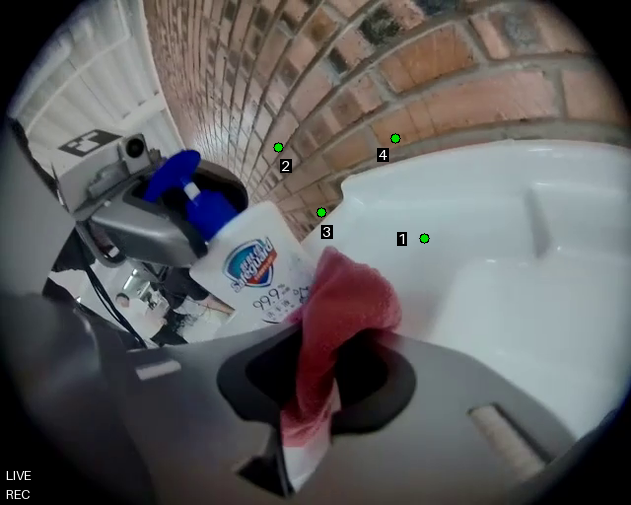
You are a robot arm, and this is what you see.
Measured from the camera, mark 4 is 7 in away.
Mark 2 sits 14 in from the camera.
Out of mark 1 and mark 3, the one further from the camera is mark 3.
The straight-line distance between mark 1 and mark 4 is 6 in.
